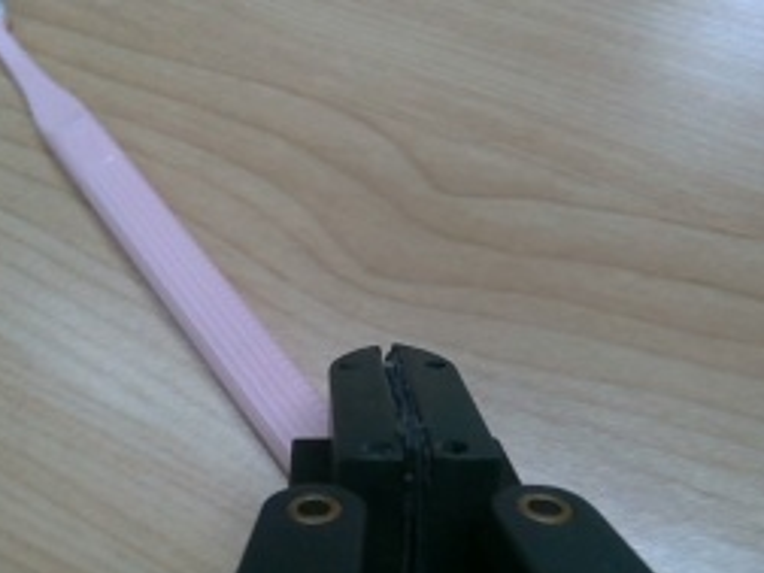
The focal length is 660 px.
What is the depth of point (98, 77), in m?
0.170
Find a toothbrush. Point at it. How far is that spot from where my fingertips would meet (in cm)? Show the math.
Where the fingertips would meet: pixel (381, 401), depth ~ 11.2 cm
Toothbrush: pixel (274, 395), depth ~ 11.7 cm
Forward = object depth - fingertip depth = 11.7 - 11.2 = 0.5 cm
Right of the fingertips ~ -1.9 cm
Down from the fingertips ~ -0.1 cm
Straight-line distance = sqrt(forward**2 + right**2 + down**2) = sqrt(0.5**2 + (-1.9)**2 + (-0.1)**2) = 2.0 cm
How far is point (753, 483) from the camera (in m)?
0.106
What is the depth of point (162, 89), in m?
0.165
